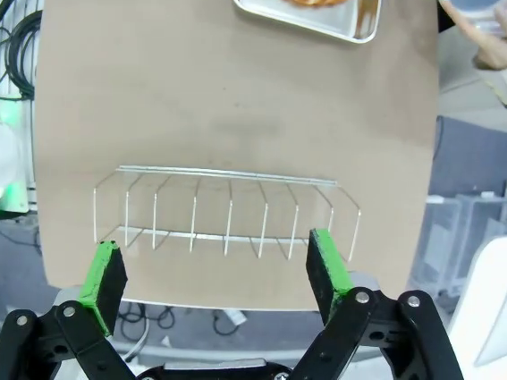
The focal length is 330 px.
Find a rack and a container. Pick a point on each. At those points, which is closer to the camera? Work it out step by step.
Rack: pixel (164, 203), depth ~ 43.4 cm
Container: pixel (460, 223), depth ~ 129.0 cm
Compare the depths: 43.4 < 129.0
Closer: rack
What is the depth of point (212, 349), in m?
1.607
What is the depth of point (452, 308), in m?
1.370
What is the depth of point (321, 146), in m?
0.420
